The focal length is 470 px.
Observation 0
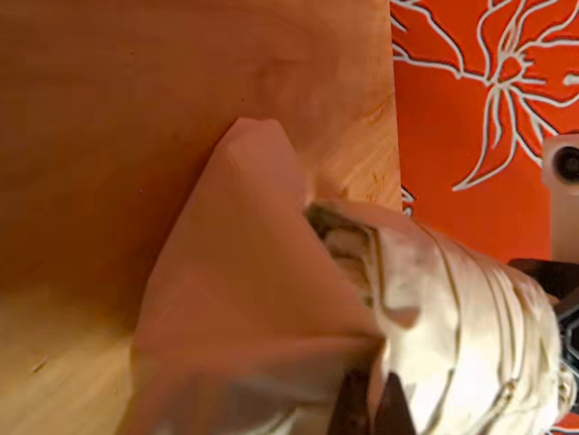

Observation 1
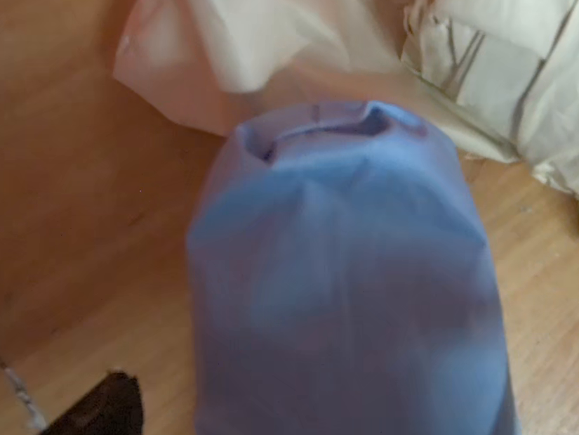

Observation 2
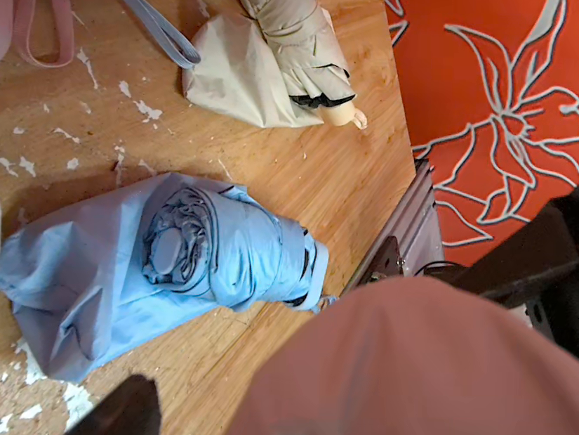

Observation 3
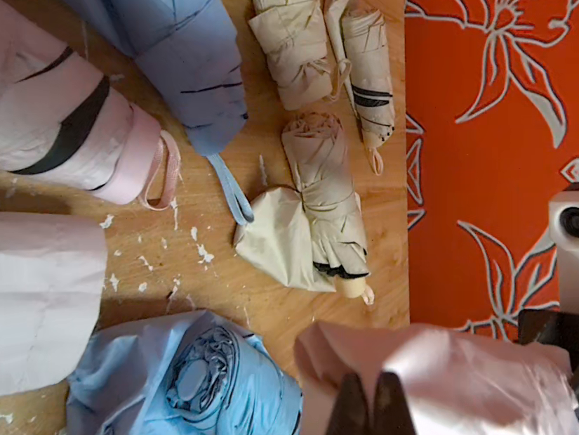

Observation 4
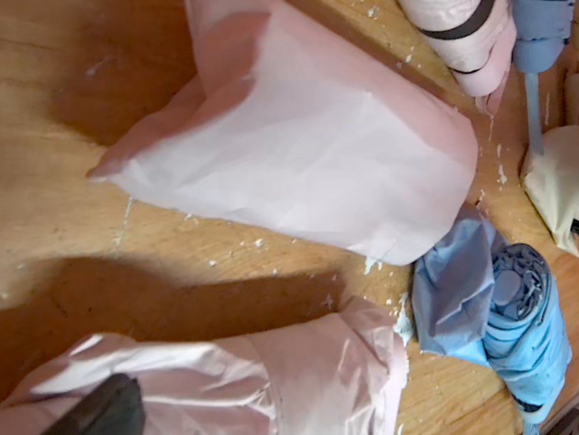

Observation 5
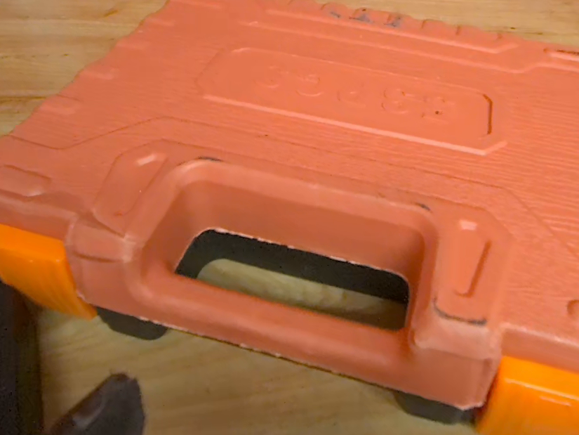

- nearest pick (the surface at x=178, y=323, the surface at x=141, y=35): The surface at x=178, y=323
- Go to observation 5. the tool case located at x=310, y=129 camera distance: 20.3 cm
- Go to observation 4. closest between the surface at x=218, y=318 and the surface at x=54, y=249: The surface at x=54, y=249
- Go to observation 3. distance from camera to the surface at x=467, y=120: 76.4 cm
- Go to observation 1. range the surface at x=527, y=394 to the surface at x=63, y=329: 13.4 cm
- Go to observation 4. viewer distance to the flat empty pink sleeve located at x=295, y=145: 14.4 cm
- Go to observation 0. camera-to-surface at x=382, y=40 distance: 51.6 cm
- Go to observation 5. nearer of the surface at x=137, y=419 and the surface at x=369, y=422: The surface at x=137, y=419
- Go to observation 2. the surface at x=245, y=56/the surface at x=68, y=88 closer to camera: The surface at x=68, y=88
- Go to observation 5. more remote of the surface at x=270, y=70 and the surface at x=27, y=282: The surface at x=270, y=70
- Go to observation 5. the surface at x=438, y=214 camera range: 16.8 cm
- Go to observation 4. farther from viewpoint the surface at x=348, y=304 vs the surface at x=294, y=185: The surface at x=348, y=304
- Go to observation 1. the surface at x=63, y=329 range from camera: 14.8 cm
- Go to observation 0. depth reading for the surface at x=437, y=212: 70.0 cm
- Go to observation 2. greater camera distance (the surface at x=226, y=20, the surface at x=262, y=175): The surface at x=262, y=175
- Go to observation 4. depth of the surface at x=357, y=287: 24.8 cm
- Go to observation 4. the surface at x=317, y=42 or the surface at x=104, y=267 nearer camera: The surface at x=317, y=42
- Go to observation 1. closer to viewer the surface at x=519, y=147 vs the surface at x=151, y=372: The surface at x=519, y=147
